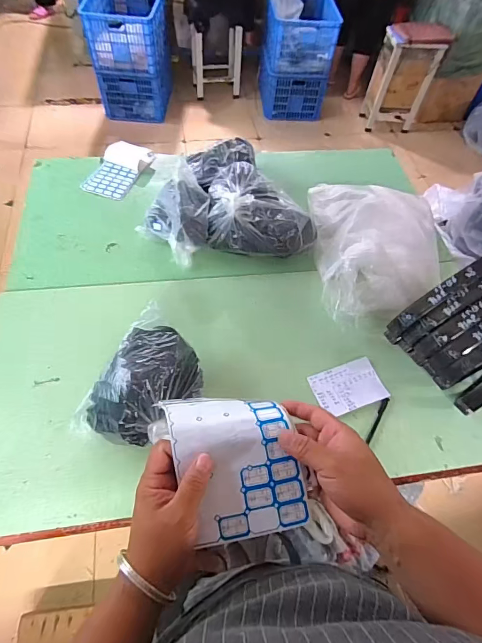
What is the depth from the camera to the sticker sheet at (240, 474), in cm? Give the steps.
Edges: (217, 399), (247, 539)
True size across the view ≈ 14.3 cm
Size in pixels = √((247 - 217)² + (539 - 399)²) = 143 px
Focal length ≈ 370 px
Distance from the camera = focal length · true size / size in pixels = 370 · 14.3 / 143 = 37.0 cm
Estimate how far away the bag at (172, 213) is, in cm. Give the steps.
Edges: (185, 159), (145, 235)
True size across the view ≈ 22.8 cm
Size in pixels = √((185 - 145)² + (235 - 159)²) = 86 px
Distance from the camera = focal length · true size / size in pixels = 370 · 22.8 / 86 = 98.1 cm
